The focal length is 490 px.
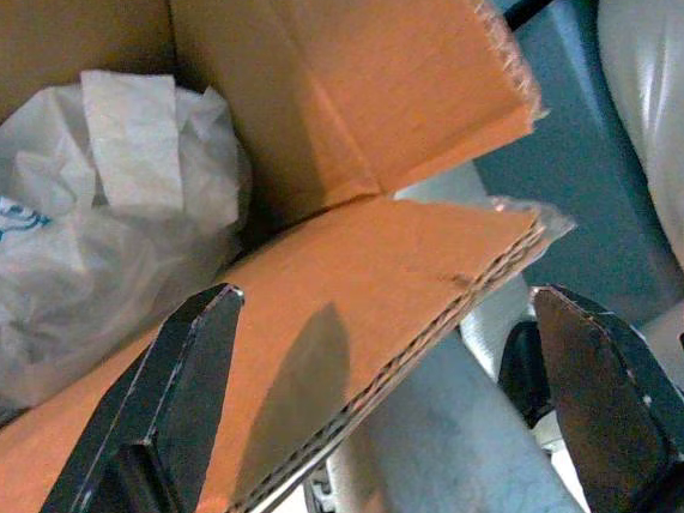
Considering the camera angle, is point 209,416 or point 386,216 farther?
point 386,216

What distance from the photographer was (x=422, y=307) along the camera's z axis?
0.110 meters

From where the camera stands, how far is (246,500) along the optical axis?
9.1cm

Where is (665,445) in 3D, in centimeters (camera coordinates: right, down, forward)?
(4.4, 2.6, 6.6)

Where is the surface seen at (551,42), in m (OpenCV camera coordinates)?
(0.199, -0.203, 0.454)

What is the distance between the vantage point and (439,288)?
113mm

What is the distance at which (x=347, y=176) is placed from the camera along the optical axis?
0.239m

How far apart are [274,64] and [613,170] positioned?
1.224 ft

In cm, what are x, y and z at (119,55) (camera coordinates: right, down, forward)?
(-13.9, -12.5, 30.4)

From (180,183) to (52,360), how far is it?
0.122m

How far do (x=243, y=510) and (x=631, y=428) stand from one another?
0.068m

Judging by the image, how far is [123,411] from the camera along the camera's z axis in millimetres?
71

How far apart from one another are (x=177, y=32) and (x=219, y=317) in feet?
0.917

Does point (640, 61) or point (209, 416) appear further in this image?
point (640, 61)

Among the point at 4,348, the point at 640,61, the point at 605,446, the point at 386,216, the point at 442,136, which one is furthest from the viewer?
the point at 640,61

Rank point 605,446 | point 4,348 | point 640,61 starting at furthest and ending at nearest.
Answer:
point 640,61, point 4,348, point 605,446

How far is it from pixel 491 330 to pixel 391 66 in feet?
1.632

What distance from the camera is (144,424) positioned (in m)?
0.069

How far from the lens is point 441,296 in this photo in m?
0.109

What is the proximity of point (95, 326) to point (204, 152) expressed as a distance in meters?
0.125

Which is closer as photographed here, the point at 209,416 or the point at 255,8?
the point at 209,416

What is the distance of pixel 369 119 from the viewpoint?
0.640 feet

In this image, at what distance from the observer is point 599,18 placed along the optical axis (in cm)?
41.8
